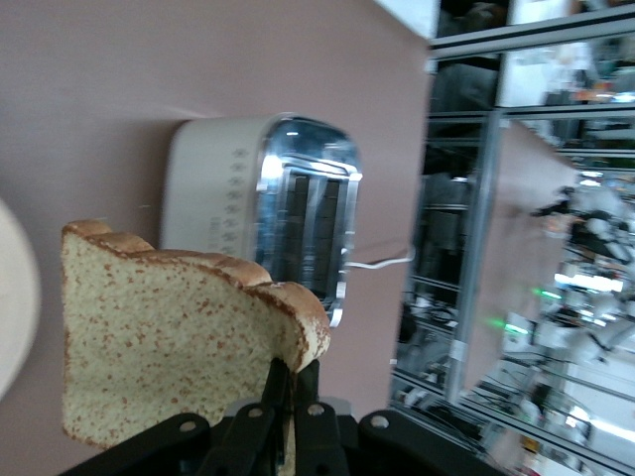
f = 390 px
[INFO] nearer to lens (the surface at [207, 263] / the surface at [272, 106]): the surface at [207, 263]
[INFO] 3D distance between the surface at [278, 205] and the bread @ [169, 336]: 21cm
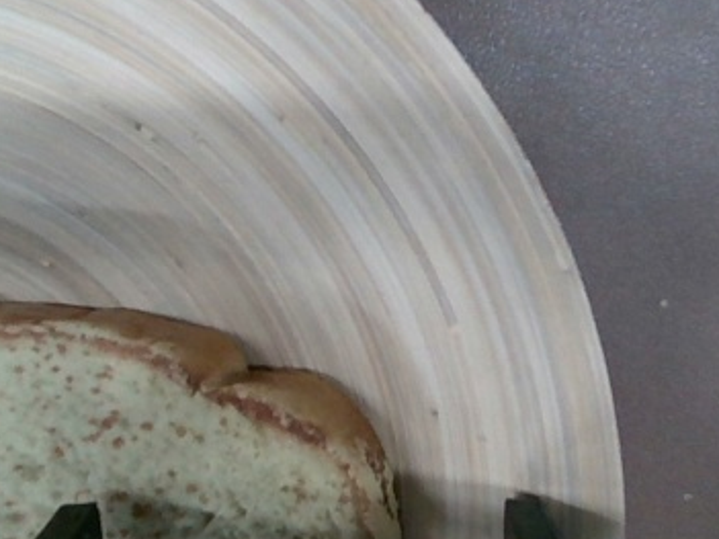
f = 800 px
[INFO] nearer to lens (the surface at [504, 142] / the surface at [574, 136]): the surface at [504, 142]
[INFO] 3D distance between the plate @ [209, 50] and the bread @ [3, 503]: 10cm
